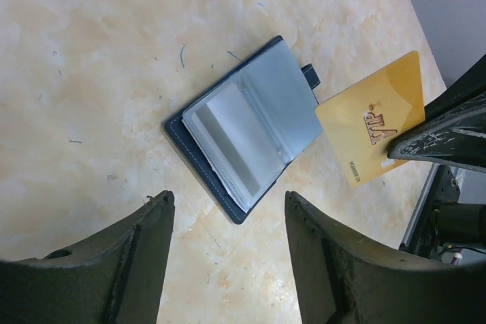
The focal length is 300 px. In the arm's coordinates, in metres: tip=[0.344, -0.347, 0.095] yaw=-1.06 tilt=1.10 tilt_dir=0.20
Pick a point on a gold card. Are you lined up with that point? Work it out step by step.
Gold card: at (377, 109)
Going straight down, the gripper lands at: (172, 200)
Error right in the image ≈ 0.068 m
Error up in the image ≈ 0.048 m
Image right, in the arm's axes = (cos(yaw), sin(yaw)) = (cos(-1.06), sin(-1.06)) = (0.489, -0.872)
Image up, in the arm's axes = (-sin(yaw), cos(yaw)) = (0.872, 0.489)
Move = error right × image right + error up × image up = 0.068 × (0.489, -0.872) + 0.048 × (0.872, 0.489) = (0.075, -0.036) m
Goal = tip + move = (0.344, -0.347) + (0.075, -0.036) = (0.419, -0.383) m
Distance to move = √(0.075² + (-0.036)²) = 0.083 m
Lined up (within 0.02 m)? 0.083 ≥ 0.02, so no
